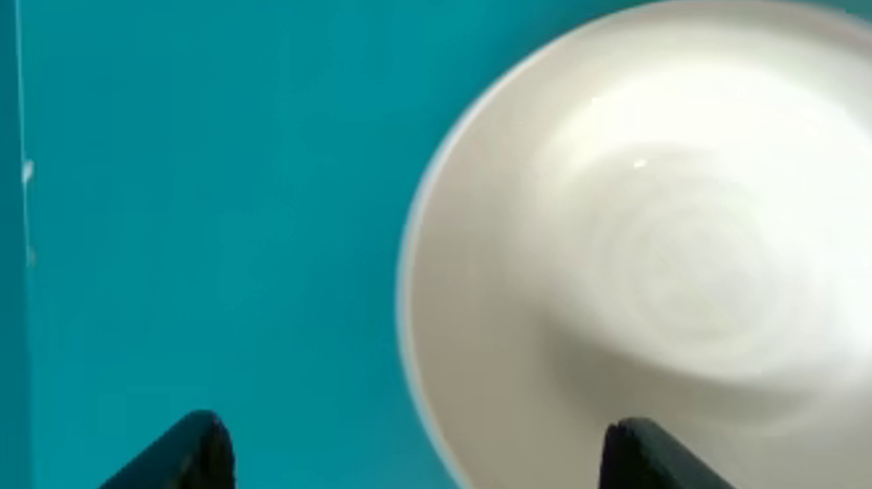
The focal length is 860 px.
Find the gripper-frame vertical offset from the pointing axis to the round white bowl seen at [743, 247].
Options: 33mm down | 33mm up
33mm down

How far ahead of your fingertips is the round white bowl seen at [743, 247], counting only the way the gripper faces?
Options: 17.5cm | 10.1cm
10.1cm

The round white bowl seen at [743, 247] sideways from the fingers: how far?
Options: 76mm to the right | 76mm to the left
76mm to the right

